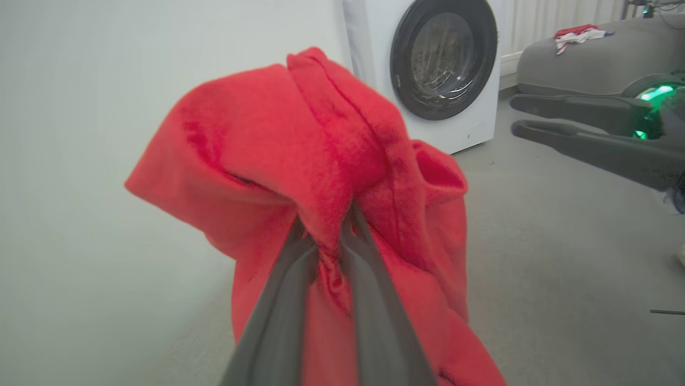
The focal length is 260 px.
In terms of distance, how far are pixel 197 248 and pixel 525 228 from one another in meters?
0.57

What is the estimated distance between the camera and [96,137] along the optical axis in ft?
1.20

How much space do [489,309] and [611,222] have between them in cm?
26.7

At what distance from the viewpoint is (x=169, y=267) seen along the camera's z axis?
0.46 metres

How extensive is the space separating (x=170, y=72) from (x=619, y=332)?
701mm

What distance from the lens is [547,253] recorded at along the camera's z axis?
0.34 metres

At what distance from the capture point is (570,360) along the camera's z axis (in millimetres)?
228

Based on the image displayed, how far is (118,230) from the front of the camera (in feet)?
1.29

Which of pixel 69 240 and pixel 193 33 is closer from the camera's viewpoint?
pixel 69 240

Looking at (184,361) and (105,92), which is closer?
(184,361)

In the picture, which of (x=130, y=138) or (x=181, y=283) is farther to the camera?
(x=181, y=283)

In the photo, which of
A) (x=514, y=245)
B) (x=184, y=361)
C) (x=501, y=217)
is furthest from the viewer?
(x=501, y=217)

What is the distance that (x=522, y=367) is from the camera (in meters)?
0.23

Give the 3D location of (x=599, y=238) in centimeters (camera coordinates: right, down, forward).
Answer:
(36.3, 7.4, 35.0)

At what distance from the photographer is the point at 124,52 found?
1.259 feet

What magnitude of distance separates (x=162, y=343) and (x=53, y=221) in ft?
0.91

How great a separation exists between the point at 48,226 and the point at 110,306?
0.15m

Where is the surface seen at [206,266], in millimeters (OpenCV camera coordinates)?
(-267, 162, 519)

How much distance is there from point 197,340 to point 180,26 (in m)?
0.51

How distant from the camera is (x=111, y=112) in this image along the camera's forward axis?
376mm

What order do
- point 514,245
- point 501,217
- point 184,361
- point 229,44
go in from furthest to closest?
point 229,44
point 501,217
point 514,245
point 184,361

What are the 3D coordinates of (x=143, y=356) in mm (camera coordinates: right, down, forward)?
(-339, 294, 430)

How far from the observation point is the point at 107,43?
1.196ft
